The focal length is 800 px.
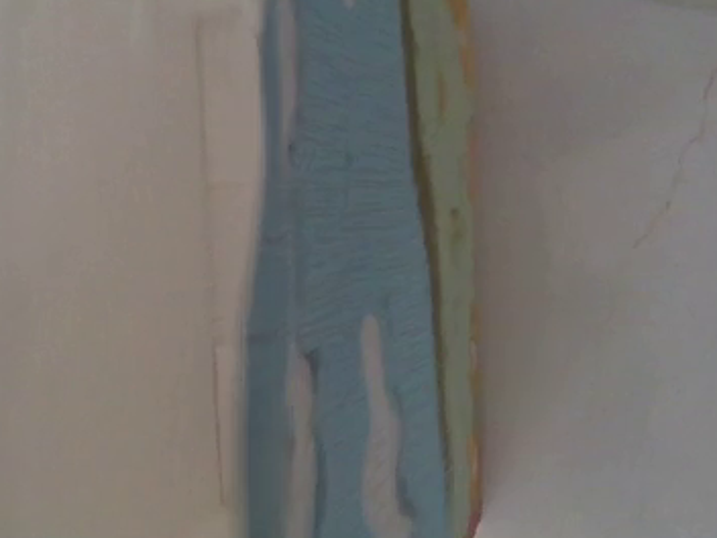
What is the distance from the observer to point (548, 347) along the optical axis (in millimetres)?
318

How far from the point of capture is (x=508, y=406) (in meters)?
0.32

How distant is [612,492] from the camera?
309 mm

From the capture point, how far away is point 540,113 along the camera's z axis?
1.061 ft

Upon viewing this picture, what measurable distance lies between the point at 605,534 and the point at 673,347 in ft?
0.24

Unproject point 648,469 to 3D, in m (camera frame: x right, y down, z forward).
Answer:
(0.106, 0.074, 0.306)

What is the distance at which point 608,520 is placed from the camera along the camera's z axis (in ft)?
1.01

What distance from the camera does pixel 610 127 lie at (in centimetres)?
31.7

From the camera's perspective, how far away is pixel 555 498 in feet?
1.03

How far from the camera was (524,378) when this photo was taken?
31.9 centimetres

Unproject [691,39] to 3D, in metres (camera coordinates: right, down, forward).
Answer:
(0.120, -0.083, 0.312)

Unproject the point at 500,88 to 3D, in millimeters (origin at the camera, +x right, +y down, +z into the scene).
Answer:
(55, -70, 328)

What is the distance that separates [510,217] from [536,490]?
4.18 inches

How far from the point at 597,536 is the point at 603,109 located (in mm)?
161

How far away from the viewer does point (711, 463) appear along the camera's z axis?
301 millimetres

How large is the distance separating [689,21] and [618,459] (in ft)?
0.54
